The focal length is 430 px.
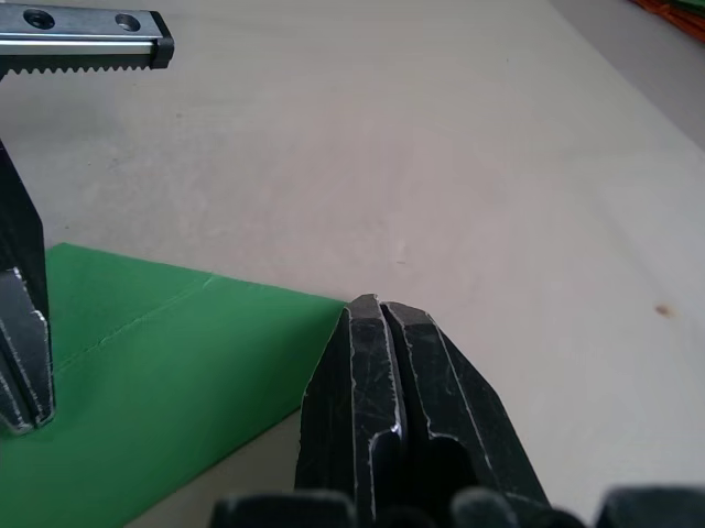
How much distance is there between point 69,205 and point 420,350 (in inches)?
4.05

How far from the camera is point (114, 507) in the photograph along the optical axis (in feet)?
0.250

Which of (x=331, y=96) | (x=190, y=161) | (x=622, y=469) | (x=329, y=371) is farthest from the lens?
(x=331, y=96)

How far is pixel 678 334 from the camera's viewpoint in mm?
119

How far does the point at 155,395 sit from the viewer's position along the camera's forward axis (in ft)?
0.288

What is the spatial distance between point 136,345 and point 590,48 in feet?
0.862

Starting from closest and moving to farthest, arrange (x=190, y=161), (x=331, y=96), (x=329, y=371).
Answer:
(x=329, y=371) < (x=190, y=161) < (x=331, y=96)

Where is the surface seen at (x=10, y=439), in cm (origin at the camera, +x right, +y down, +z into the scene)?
(-6.5, 3.4, 8.0)

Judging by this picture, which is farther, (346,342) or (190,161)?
(190,161)

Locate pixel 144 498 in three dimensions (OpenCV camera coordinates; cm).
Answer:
(-3.8, 4.3, 7.7)

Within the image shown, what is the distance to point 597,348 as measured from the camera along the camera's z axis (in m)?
0.112

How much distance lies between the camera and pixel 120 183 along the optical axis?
0.123 m

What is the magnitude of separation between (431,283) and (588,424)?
5.0 cm

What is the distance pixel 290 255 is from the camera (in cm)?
11.6

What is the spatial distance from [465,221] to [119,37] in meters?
0.105

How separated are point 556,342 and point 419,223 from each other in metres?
0.050

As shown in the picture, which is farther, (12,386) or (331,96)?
(331,96)

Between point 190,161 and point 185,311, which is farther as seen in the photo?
point 190,161

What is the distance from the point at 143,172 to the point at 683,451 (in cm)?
15.8

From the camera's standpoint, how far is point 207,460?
8.2 cm

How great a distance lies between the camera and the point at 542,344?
0.111 meters

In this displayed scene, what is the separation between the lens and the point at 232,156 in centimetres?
13.7

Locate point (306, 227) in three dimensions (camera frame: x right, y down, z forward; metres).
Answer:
(-0.013, -0.010, 0.124)
